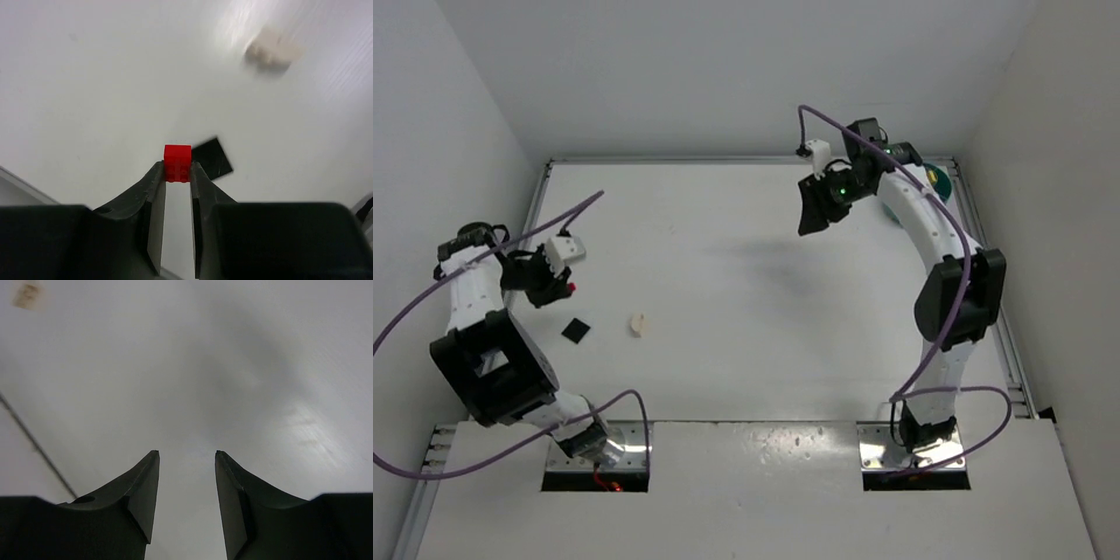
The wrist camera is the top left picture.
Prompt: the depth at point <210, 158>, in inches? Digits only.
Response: 10.8

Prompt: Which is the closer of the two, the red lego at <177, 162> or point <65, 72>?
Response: red lego at <177, 162>

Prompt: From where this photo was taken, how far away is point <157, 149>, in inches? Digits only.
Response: 11.0

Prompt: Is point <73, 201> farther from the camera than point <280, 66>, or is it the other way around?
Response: point <73, 201>

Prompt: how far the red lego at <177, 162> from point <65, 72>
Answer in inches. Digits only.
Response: 8.6

